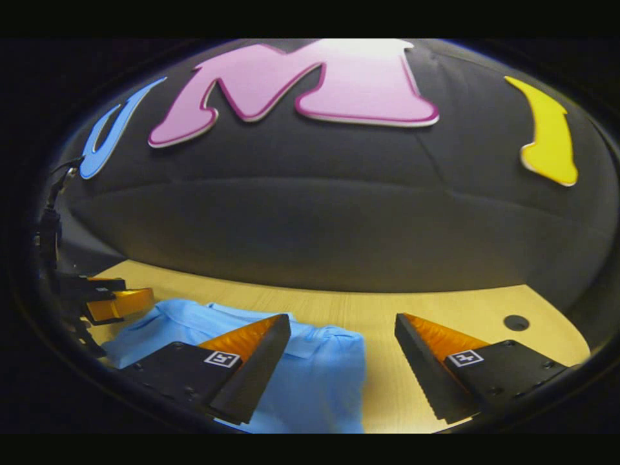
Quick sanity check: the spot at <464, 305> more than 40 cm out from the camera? no
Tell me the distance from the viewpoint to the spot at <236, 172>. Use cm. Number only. 23.3
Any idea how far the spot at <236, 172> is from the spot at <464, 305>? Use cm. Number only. 44.0
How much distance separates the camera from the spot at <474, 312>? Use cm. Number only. 21.4
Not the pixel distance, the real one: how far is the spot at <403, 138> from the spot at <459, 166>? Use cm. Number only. 8.4
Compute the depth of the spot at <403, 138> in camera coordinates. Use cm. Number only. 17.5
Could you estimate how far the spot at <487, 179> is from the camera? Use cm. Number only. 16.7
